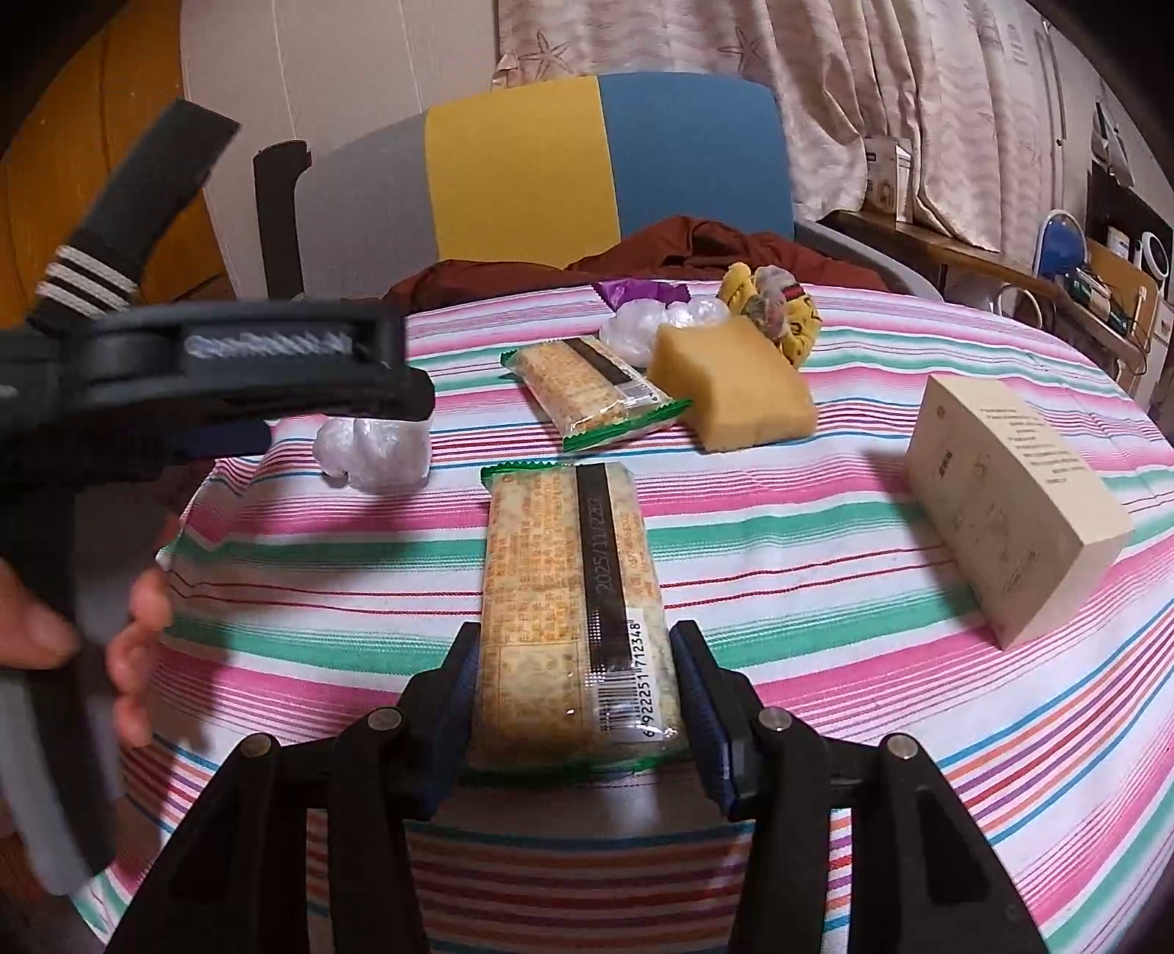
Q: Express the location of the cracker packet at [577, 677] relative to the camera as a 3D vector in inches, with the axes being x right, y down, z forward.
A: 0.0, 1.5, 3.9
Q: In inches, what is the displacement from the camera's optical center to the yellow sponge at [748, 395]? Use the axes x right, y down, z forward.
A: 2.8, -1.9, 6.9
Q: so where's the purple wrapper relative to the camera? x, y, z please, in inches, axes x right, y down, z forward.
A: 1.0, -5.4, 10.2
